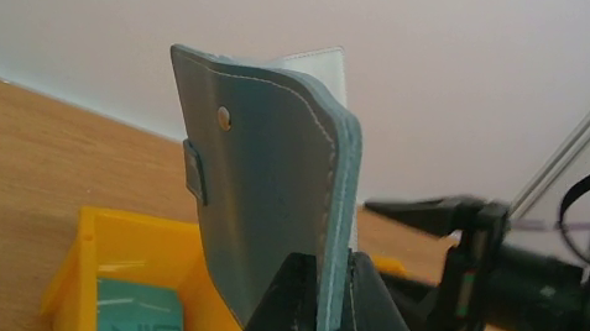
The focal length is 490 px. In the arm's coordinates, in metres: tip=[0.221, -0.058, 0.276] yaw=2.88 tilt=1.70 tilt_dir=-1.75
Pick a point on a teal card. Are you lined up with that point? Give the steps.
Teal card: pixel (139, 316)
Going straight down, the gripper lands: below the image
Error right in the image ≈ -0.016 m
Error up in the image ≈ 0.225 m
Image right, in the arm's axes = (cos(yaw), sin(yaw)) = (cos(2.88), sin(2.88)) = (-0.966, 0.259)
Image up, in the arm's axes = (-sin(yaw), cos(yaw)) = (-0.259, -0.966)
Move = error right * image right + error up * image up = -0.016 * (-0.966, 0.259) + 0.225 * (-0.259, -0.966) = (-0.043, -0.221) m
New position = tip + move = (0.221, -0.058) + (-0.043, -0.221) = (0.178, -0.279) m
Length of the move = sqrt((-0.043)^2 + (-0.221)^2) = 0.225 m
Lined up (within 0.02 m)? 0.225 >= 0.02, so no
